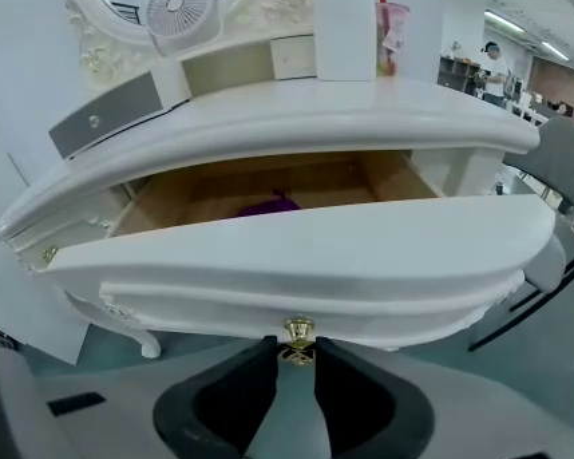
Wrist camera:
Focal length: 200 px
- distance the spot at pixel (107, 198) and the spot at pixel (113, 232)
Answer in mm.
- A string stretched from the spot at pixel (107, 198) to the spot at pixel (113, 232) would measure 65 millimetres.
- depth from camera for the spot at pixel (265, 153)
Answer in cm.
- The spot at pixel (265, 153) is at a depth of 15.1 centimetres.
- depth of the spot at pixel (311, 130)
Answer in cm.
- Relative to the camera, the spot at pixel (311, 130) sits at a depth of 13.2 centimetres.
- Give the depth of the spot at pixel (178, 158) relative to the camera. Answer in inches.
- The camera is separated from the spot at pixel (178, 158) by 6.0 inches.
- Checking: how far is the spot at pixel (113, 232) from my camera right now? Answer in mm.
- From the lens, the spot at pixel (113, 232) is about 168 millimetres away.
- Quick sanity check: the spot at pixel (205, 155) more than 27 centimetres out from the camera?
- no
